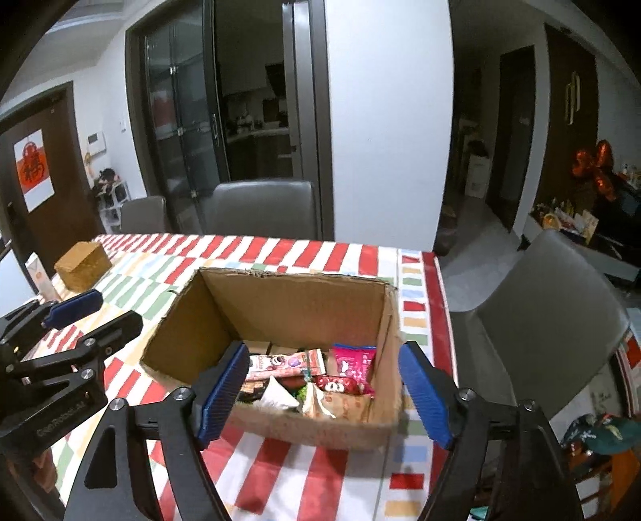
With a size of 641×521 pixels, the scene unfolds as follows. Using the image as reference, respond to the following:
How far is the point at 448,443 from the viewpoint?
6.2 cm

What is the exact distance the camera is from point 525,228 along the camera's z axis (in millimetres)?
1657

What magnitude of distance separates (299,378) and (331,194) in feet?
3.828

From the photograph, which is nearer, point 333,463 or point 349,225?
point 333,463

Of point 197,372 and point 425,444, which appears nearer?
point 425,444

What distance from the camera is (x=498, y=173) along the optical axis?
2308 millimetres

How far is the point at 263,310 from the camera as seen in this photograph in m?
0.305

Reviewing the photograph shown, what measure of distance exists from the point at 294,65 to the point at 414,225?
3.929ft

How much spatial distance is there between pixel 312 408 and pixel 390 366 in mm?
117

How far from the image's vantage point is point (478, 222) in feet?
7.379

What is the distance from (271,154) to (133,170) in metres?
2.033

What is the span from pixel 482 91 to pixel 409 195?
9.053 feet

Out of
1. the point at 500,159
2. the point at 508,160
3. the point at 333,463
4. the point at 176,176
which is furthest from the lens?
the point at 500,159

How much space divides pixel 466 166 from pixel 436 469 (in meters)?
3.443

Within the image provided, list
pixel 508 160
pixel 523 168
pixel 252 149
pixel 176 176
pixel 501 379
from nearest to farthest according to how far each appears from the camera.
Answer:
1. pixel 501 379
2. pixel 176 176
3. pixel 523 168
4. pixel 508 160
5. pixel 252 149

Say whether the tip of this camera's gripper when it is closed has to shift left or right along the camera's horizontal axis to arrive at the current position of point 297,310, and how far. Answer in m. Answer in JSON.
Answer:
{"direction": "left", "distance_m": 0.033}

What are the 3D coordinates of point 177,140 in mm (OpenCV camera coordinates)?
(-1060, -986, 1359)

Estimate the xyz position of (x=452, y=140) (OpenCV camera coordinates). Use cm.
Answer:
(188.3, -199.0, 285.6)

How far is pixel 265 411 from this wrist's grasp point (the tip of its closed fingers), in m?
0.075

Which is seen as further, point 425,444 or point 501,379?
point 501,379

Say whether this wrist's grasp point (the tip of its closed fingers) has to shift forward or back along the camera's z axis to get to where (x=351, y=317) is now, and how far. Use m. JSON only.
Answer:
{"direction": "forward", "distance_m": 0.156}

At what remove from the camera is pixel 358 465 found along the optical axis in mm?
224

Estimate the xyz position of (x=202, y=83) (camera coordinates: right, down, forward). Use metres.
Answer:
(-0.775, -1.223, 1.065)

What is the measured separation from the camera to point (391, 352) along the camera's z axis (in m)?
0.203

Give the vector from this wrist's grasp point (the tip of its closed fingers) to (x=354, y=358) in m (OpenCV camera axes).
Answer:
(0.038, 0.070, 0.176)

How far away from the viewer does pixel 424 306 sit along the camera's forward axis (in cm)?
41.7

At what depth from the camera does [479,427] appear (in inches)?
2.36
